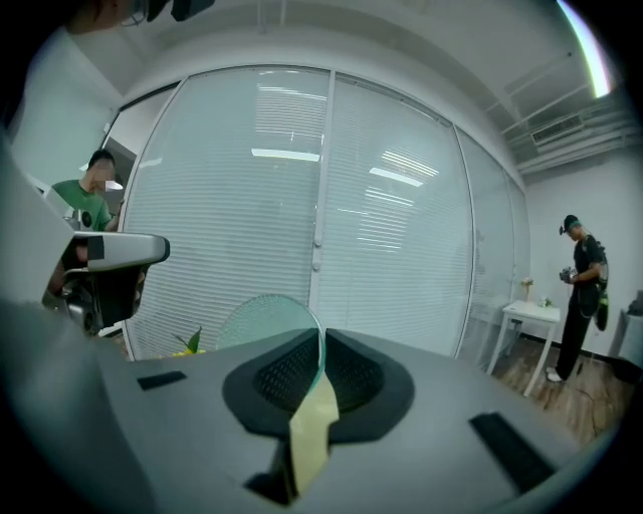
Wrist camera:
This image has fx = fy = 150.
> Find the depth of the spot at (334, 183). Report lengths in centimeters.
About 63.6 cm from the camera.
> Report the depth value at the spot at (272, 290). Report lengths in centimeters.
Close to 58.1 cm.
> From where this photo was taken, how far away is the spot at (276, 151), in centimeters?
Its depth is about 59.5 cm.
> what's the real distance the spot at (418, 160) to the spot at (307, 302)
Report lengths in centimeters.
Roughly 101.0 cm in a straight line.
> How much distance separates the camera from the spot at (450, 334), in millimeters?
Estimated at 753 mm.
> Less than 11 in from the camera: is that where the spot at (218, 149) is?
no
